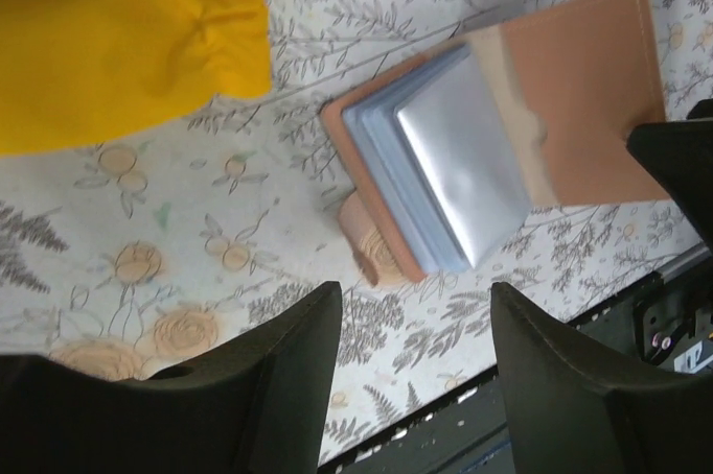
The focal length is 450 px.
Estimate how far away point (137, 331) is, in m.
0.20
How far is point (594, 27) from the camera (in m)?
0.18
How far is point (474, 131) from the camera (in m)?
0.21
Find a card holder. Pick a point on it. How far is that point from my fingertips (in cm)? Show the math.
Where the fingertips would meet: at (417, 284), depth ≈ 14.9 cm
Card holder: at (568, 64), depth ≈ 19.6 cm
Ahead = object depth - fingertip depth = 19.6 - 14.9 = 4.7 cm
Right of the fingertips ≈ 6.5 cm
Down from the fingertips ≈ -9.1 cm
Distance = √(ahead² + right² + down²) = √(4.7² + 6.5² + (-9.1)²) = 12.1 cm
